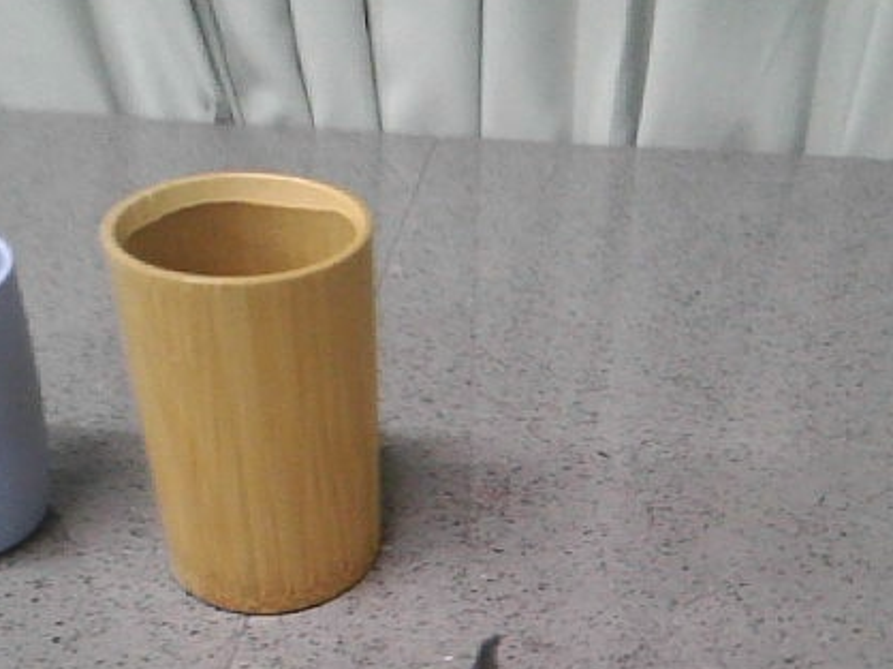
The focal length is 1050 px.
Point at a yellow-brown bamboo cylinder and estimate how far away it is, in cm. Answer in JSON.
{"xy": [227, 366], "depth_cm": 30.8}
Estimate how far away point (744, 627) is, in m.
0.369
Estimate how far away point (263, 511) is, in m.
0.343
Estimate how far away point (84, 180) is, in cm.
67.9
